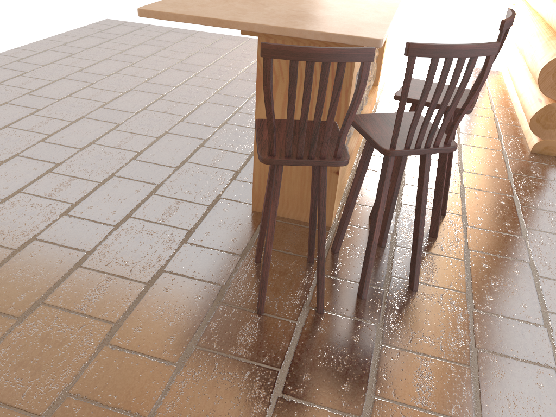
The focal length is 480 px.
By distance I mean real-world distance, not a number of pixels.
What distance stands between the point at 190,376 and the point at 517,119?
4.31 metres

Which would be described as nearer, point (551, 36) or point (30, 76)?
point (551, 36)

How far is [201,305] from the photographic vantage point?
2.42 m

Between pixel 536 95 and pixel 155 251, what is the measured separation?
3604mm

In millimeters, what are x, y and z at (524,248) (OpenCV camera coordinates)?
(1535, 252, 3002)

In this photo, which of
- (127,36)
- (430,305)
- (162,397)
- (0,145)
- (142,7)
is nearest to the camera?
(162,397)

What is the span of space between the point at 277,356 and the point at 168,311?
596 mm

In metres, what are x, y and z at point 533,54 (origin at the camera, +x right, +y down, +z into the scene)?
(2.28, -1.38, 4.29)

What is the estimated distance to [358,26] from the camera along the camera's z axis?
2285mm

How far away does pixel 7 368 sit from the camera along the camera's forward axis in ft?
6.70

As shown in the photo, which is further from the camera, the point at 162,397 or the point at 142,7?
the point at 142,7

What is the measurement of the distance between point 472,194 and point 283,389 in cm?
224

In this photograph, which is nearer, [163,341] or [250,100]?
[163,341]

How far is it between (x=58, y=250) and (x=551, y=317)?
2.69m

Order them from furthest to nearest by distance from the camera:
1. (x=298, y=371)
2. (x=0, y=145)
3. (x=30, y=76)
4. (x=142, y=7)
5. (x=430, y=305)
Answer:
1. (x=30, y=76)
2. (x=0, y=145)
3. (x=430, y=305)
4. (x=142, y=7)
5. (x=298, y=371)

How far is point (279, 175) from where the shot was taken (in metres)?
2.09

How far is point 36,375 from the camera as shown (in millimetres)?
2022

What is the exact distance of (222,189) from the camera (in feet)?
11.1

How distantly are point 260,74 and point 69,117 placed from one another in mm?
2371

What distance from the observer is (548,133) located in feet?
13.5

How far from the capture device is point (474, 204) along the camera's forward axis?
11.2 feet

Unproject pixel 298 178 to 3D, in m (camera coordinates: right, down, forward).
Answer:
(0.13, -0.19, 2.96)

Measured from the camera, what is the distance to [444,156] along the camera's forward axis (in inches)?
111
